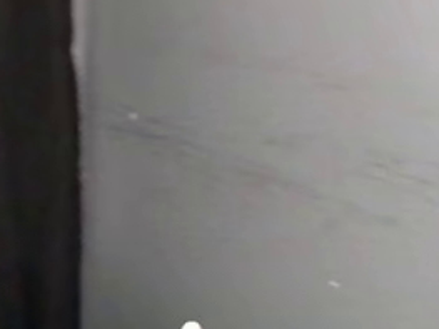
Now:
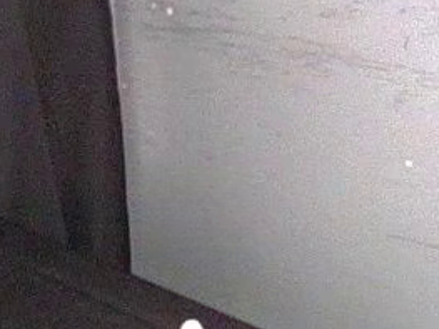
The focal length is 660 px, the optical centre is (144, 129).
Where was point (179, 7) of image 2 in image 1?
[143, 114]
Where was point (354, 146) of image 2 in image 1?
[288, 261]
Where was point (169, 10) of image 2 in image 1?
[133, 116]
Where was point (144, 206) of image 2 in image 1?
[97, 287]
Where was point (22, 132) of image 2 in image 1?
out of view
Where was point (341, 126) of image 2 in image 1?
[278, 241]
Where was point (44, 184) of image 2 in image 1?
[4, 261]
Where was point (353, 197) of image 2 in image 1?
[284, 307]
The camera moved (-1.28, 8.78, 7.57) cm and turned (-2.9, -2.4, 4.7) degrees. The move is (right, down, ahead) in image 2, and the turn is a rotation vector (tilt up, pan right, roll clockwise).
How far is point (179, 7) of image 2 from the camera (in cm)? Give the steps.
Same point in image 1: (143, 114)
Lens distortion: small
Without the rotation = (143, 114) rotated by (2.9, 2.4, -4.7) degrees = (168, 80)
Disparity in y = 80 - 7 = 73 px
Pixels from centre = 80 - 129 = -49 px
Depth = (focal length * move down - pixels from centre * move ahead) / disparity = (660 * 8.78 - (-49) * 7.57) / 73 = (5794.8 - (-370.93)) / 73 = 6165.73 / 73 = 84.5 cm
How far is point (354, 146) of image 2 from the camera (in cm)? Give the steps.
Same point in image 1: (288, 261)
Lens distortion: small
Without the rotation = (288, 261) rotated by (2.9, 2.4, -4.7) degrees = (325, 214)
Disparity in y = 214 - 146 = 68 px
Pixels from centre = 214 - 129 = 85 px
Depth = (focal length * move down - pixels from centre * move ahead) / disparity = (660 * 8.78 - 85 * 7.57) / 68 = (5794.8 - 643.45) / 68 = 5151.35 / 68 = 75.8 cm
